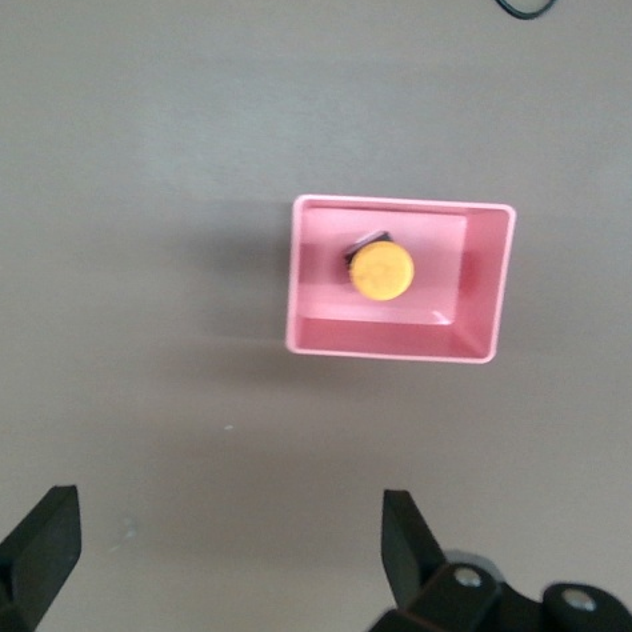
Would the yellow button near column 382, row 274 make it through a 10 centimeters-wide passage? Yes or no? yes
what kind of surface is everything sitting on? a plain, smooth grey surface
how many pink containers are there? just one
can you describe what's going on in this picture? a pink rectangular bin sits on a plain grey surface, with a round yellow object and something dark beside it inside. black gripper fingers show at the bottom corners, and a bit of a dark, curved cord-like thing peeks in at the top right.
